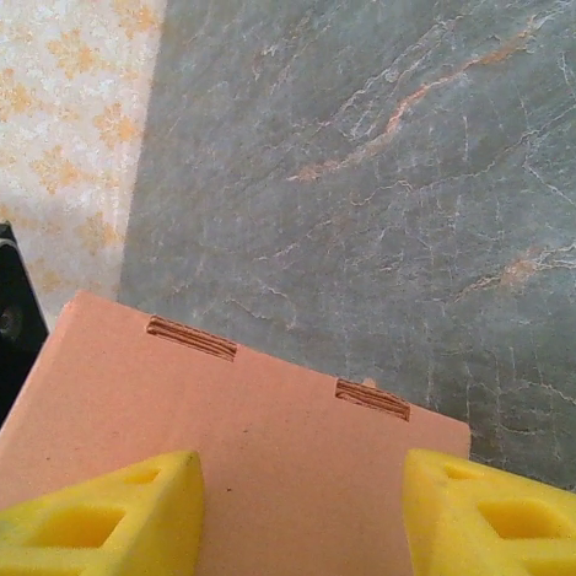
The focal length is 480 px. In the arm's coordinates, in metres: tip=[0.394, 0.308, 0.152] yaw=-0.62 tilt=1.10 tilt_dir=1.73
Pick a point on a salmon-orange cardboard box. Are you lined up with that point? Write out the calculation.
Salmon-orange cardboard box: pixel (303, 447)
Going straight down, the gripper lands at: (361, 465)
Offset right in the picture: about -0.007 m
Offset up in the picture: about 0.004 m
Picture right, in the arm's axes = (cos(yaw), sin(yaw)) = (cos(-0.62), sin(-0.62)) = (0.814, -0.581)
Picture up, in the arm's axes = (-sin(yaw), cos(yaw)) = (0.581, 0.814)
Move = offset right * picture right + offset up * picture up = -0.007 * (0.814, -0.581) + 0.004 * (0.581, 0.814) = (-0.003, 0.007) m
Goal = tip + move = (0.394, 0.308) + (-0.003, 0.007) = (0.391, 0.315) m
Length of the move = sqrt((-0.003)^2 + 0.007^2) = 0.008 m
Lined up (within 0.02 m)? 0.008 < 0.02, so yes
